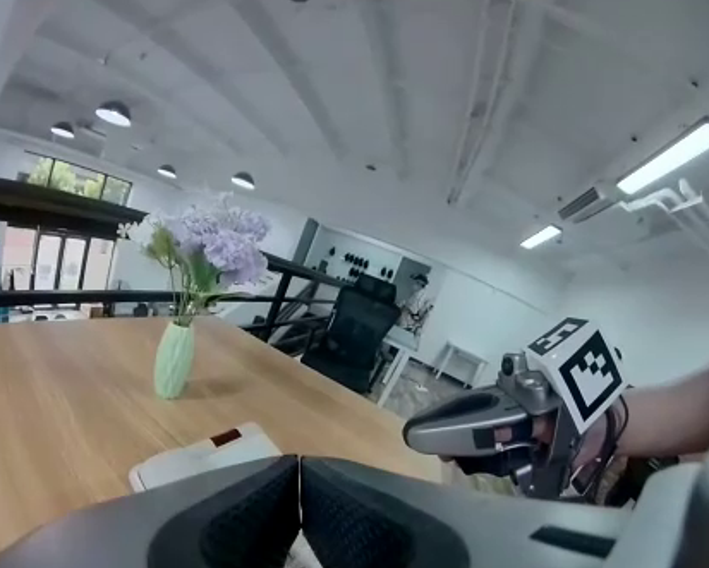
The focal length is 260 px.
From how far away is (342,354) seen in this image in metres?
2.099

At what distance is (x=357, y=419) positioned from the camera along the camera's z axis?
542mm

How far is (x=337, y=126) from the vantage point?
4.275 metres

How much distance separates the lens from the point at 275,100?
3.763m

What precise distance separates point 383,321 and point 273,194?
4.768 m

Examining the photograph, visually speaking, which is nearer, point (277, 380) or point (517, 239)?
point (277, 380)

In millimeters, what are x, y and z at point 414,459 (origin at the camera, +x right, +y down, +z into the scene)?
(140, 356, 472)

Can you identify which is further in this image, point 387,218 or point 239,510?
point 387,218

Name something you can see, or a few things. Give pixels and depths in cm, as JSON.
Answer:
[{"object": "mint-green vase", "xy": [174, 359], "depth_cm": 30.5}]

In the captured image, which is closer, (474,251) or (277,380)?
(277,380)

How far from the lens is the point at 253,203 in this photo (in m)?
5.734

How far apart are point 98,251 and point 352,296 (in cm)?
542.9

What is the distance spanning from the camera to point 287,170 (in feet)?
18.977

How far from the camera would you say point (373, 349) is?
2.051 metres

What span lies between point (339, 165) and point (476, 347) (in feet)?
15.742

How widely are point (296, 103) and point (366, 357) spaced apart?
402.3 centimetres

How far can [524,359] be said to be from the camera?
230 mm

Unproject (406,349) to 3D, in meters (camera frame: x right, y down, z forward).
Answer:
(0.453, 0.549, 2.212)
